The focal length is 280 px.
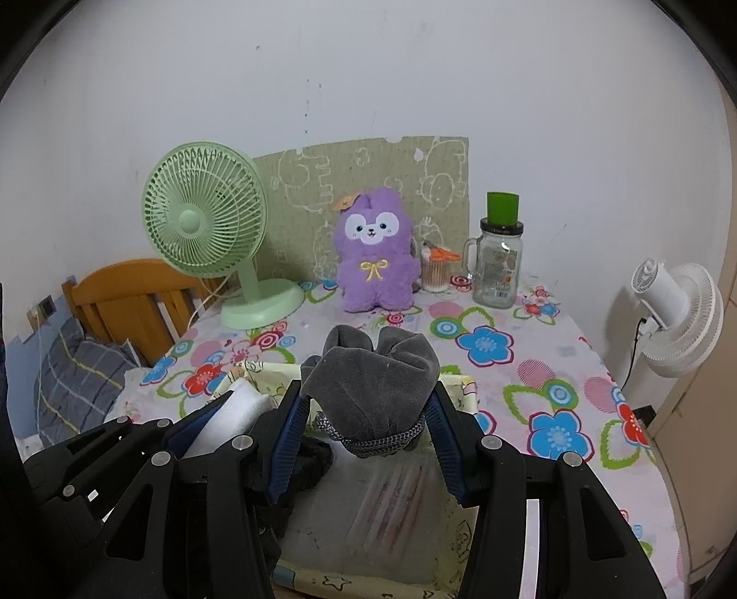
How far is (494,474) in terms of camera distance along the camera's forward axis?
0.061 m

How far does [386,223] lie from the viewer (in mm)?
452

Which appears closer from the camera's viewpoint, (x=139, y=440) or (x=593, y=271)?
(x=139, y=440)

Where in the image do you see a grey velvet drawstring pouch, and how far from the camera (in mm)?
(372, 382), 96 mm

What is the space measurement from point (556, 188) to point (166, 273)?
932 millimetres

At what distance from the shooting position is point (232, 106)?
0.416 meters

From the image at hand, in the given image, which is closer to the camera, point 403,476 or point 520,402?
point 403,476

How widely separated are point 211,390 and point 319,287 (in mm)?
307

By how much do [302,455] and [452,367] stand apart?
209 mm

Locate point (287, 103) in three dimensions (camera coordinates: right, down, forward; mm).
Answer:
(-151, -406, 416)

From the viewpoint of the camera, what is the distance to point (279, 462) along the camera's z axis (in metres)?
0.073

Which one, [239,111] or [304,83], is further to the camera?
[239,111]

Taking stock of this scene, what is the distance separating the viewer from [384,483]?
0.206m

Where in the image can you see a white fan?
(677, 313)

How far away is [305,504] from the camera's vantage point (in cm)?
19.7

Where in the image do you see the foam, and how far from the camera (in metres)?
(231, 414), 0.110 metres

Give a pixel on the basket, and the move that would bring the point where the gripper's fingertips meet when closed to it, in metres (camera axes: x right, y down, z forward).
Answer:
[464,391], offset (0.066, 0.016, 0.052)

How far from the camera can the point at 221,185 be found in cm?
31.4

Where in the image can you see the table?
[411,326]

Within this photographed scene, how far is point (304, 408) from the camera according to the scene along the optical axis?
0.345 ft

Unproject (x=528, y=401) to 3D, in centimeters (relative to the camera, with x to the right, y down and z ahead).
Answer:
(18.1, 9.6, 26.9)

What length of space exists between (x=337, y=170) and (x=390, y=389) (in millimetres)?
496
